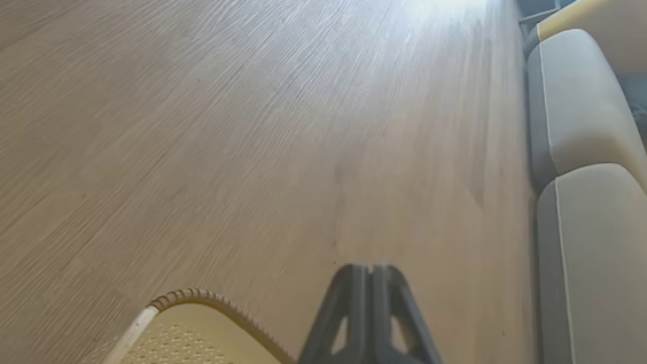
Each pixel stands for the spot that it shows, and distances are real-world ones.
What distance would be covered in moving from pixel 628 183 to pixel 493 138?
1.470 ft

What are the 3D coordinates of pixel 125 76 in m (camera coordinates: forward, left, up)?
(0.734, 0.245, 0.130)

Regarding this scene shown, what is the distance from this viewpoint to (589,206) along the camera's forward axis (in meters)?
1.65

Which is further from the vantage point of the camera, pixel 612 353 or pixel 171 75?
pixel 612 353

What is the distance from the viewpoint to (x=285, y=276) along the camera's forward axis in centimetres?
79.6

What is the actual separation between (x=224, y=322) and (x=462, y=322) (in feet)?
2.55

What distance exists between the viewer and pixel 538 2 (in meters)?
3.49

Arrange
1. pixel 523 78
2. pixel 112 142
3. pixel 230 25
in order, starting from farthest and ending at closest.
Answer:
pixel 523 78 > pixel 230 25 > pixel 112 142

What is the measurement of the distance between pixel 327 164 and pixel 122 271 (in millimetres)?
469

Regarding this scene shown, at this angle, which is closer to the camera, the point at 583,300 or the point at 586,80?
the point at 583,300

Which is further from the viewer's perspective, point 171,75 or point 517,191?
point 517,191

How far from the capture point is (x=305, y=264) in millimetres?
843

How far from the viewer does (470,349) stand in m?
1.13

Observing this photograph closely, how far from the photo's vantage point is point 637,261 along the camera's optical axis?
4.524ft

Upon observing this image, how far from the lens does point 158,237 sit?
665 mm

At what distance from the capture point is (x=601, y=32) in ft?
9.08

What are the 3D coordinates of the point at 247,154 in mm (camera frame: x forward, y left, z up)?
(847, 112, 39)

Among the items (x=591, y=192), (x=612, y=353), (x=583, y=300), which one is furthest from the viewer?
(x=591, y=192)

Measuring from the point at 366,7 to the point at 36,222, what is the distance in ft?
3.54

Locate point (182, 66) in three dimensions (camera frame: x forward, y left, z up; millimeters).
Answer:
(825, 196, 161)

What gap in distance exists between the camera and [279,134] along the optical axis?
93.5 centimetres

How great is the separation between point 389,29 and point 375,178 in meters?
0.57

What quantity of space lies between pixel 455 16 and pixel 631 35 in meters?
1.20
